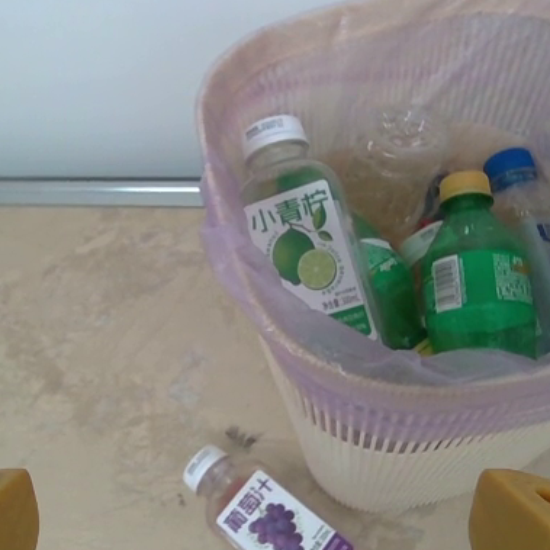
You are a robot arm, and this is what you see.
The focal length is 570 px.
Suppose a person claims the pink liner is closer to the lens than the yellow cap seen at (465, 185). Is that person wrong or right?
1) right
2) wrong
1
If the camera's near clipping plane were pushed steadily outward, which of the pink liner or the yellow cap seen at (465, 185) would get clipped first?
1) the yellow cap
2) the pink liner
2
After a 180-degree roll of the camera about its lens axis, is the white cap seen at (275, 132) pictured to the right or left of the pink liner?
1) left
2) right
2
Suppose the photo fades out column by column, beginning on the left. Is the pink liner gone before the middle of the picture?
1) no
2) yes
1
